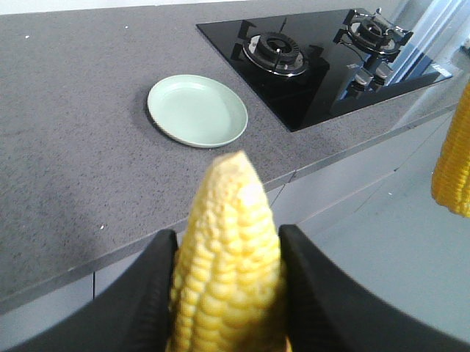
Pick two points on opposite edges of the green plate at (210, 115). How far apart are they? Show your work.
Actual size ≈ 19.5 cm
Endpoints: (148, 95), (245, 127)
Apparent size = √((245 − 148)² + (127 − 95)²) = 102 px
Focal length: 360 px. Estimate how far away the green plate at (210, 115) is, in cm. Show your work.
Depth = focal length × actual size ÷ apparent size = 360 × 19.5 ÷ 102 = 68.8 cm
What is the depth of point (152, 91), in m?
0.694
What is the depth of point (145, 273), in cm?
9.1
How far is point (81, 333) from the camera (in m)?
0.072
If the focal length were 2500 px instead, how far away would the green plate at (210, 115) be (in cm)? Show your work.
Depth = focal length × actual size ÷ apparent size = 2500 × 19.5 ÷ 102 = 477.9 cm
